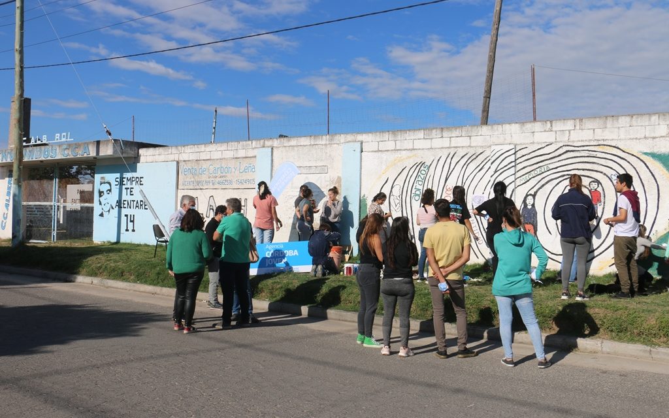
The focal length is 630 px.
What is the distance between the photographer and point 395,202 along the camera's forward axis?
1438 cm

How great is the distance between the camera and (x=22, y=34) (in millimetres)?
19359

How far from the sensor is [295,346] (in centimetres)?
792

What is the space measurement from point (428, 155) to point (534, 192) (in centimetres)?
257

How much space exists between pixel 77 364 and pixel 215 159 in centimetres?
1226

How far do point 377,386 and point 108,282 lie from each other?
962cm

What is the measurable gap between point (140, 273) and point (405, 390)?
936 cm

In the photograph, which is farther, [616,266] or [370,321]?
[616,266]

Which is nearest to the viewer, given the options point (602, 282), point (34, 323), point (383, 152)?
point (34, 323)

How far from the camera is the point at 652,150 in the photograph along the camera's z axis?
11.3 meters

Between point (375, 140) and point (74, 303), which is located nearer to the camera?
point (74, 303)

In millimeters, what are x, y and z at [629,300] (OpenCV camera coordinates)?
(4244, 1321, 9000)

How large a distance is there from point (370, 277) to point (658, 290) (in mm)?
5287

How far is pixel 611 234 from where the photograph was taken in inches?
458

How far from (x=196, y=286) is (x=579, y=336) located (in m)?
5.16

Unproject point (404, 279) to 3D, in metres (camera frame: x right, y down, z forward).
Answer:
(0.83, 0.83, 7.36)

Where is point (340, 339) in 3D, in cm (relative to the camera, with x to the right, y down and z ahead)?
(8, 176, 841)

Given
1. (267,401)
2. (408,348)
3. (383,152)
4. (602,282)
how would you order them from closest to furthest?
(267,401)
(408,348)
(602,282)
(383,152)

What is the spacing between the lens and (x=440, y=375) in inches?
257

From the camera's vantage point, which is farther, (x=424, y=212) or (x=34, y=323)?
(x=424, y=212)

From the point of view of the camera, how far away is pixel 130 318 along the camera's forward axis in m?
9.70

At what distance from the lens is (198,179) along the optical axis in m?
18.9

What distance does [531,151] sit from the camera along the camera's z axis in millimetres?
12570
